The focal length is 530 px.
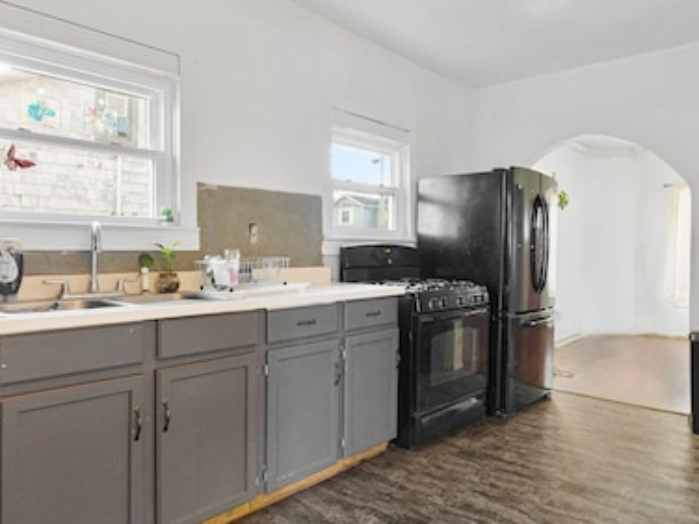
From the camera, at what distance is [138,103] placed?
283cm

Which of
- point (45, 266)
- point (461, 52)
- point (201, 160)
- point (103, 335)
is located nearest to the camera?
point (103, 335)

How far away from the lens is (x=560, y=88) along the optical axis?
4341mm

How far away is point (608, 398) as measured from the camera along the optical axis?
4.16 m

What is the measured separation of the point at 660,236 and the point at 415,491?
20.5ft

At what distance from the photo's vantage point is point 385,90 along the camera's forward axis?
13.4ft

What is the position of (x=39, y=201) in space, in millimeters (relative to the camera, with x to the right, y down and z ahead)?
(-1355, -268, 2493)

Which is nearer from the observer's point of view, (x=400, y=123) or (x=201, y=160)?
(x=201, y=160)

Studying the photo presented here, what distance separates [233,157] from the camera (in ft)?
10.1

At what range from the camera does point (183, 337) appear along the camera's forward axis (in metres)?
2.16

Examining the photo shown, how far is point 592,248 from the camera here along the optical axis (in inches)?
288

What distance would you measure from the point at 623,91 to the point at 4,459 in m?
4.36

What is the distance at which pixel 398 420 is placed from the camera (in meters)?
3.19

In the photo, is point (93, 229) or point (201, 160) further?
point (201, 160)

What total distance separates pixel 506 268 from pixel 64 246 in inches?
107

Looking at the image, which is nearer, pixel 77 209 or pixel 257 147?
pixel 77 209

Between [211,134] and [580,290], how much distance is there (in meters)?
5.85

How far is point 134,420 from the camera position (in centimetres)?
202

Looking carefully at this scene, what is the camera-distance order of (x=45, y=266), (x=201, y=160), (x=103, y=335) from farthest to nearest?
(x=201, y=160), (x=45, y=266), (x=103, y=335)

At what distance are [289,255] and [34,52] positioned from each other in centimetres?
161

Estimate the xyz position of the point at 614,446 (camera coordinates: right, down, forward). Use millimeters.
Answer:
(1634, 1137, 3150)

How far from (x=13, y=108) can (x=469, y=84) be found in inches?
142

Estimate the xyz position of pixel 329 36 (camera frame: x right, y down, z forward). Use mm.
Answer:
(-118, -1530, 3633)
